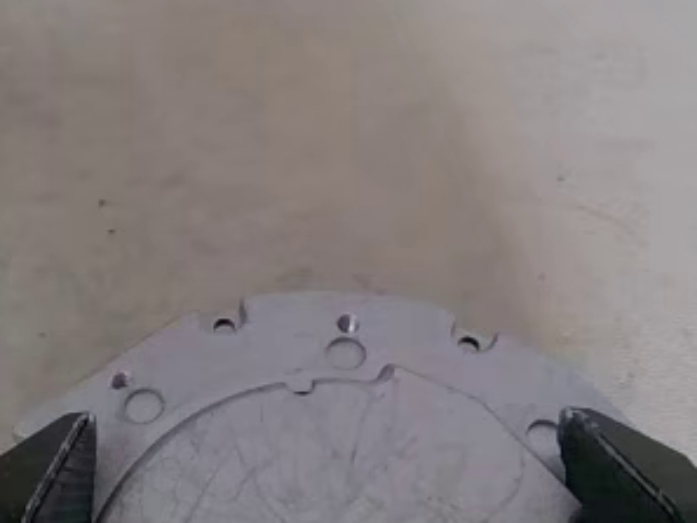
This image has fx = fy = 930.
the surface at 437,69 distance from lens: 20.2 cm
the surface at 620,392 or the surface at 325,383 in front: the surface at 325,383
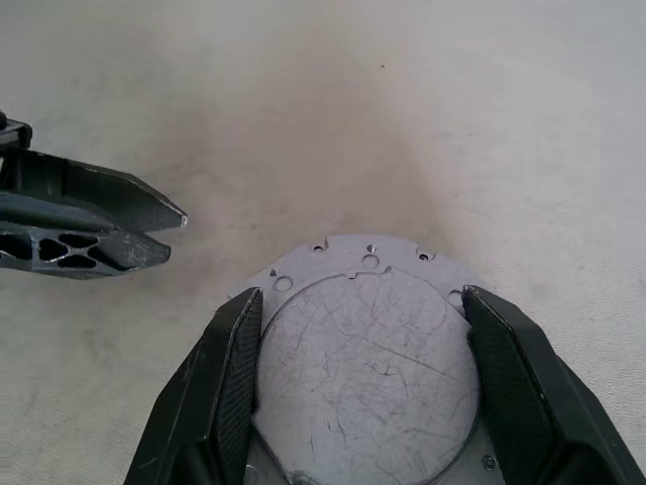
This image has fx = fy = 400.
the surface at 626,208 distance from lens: 14.6 cm
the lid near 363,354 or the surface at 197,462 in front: the surface at 197,462
